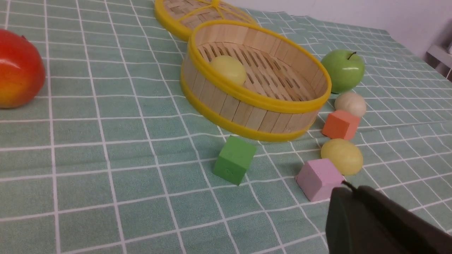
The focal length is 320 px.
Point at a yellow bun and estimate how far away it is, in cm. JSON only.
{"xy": [339, 150], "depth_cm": 40.7}
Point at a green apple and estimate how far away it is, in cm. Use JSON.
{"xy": [343, 62], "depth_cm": 54.1}
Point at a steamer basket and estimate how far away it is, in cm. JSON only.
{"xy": [266, 110], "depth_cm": 39.0}
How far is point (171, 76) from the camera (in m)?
0.47
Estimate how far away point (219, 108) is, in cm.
40.6
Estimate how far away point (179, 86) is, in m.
0.46
